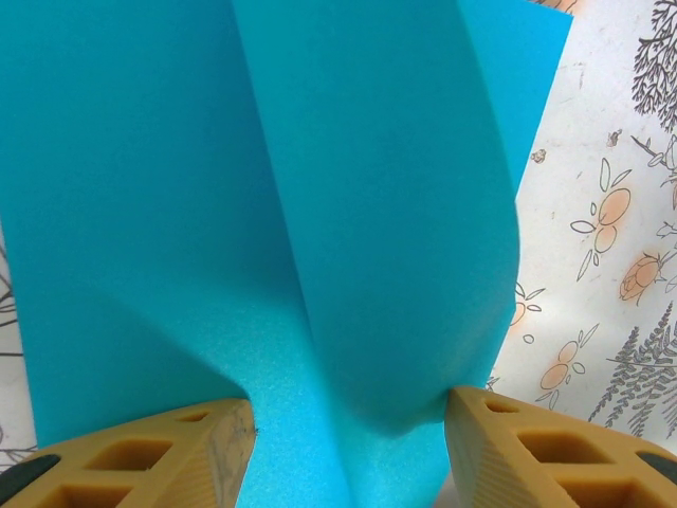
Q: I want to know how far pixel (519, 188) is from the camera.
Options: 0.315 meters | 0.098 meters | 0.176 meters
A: 0.098 meters
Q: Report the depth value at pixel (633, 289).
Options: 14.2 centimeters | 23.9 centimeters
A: 14.2 centimeters
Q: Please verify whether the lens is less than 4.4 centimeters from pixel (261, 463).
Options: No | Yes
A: No
